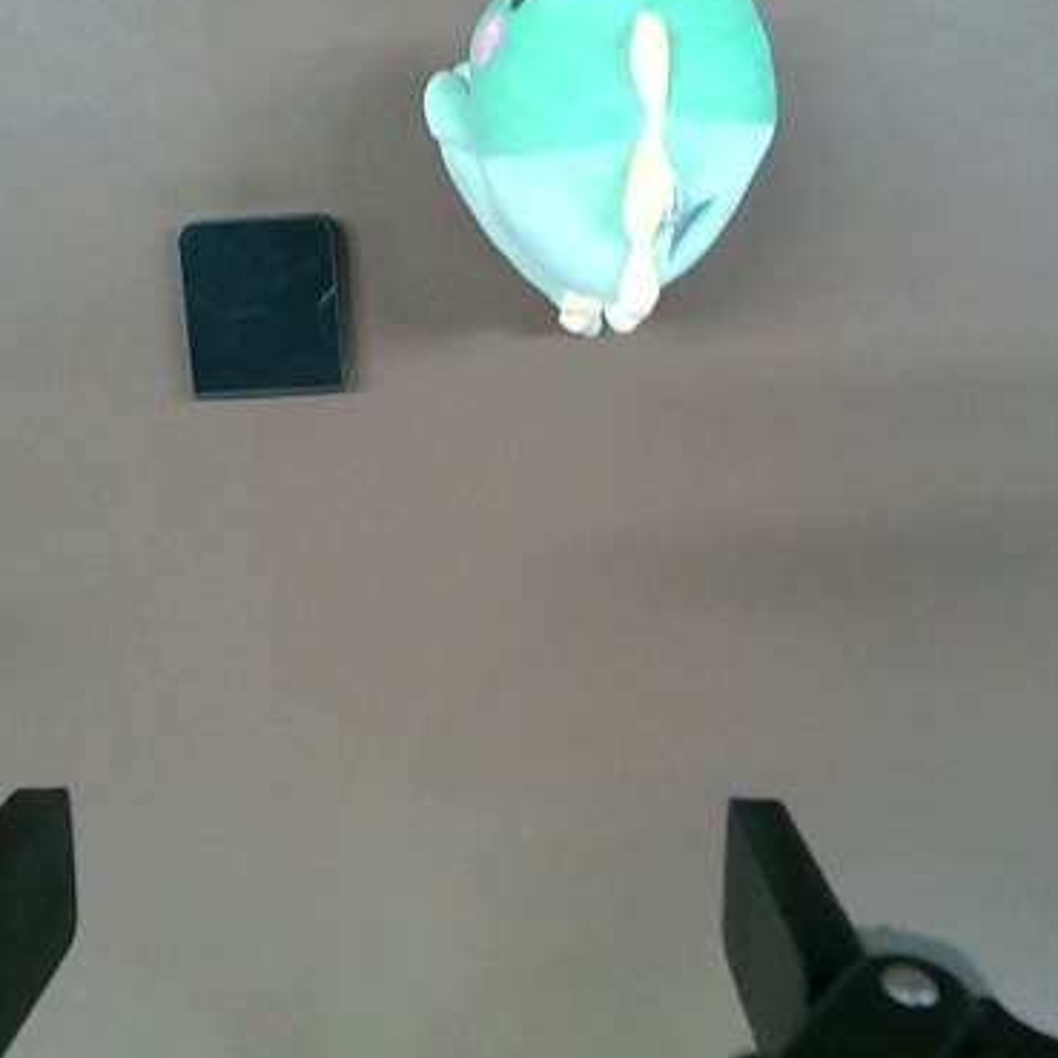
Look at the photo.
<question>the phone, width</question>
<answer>About 7.6 centimeters</answer>
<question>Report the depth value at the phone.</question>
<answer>About 52.5 centimeters</answer>
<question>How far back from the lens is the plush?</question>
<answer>About 34.1 centimeters</answer>
